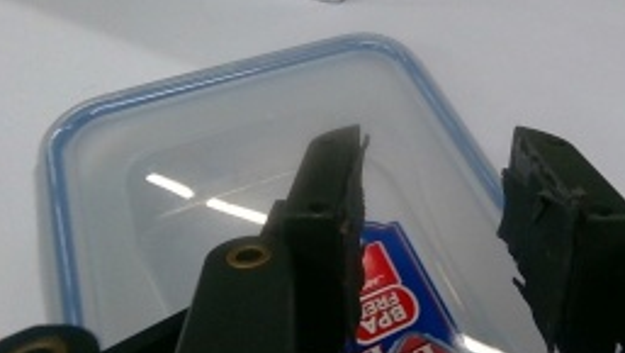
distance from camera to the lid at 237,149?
It's 251 millimeters away.
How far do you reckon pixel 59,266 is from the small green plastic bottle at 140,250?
I can't see the small green plastic bottle here.
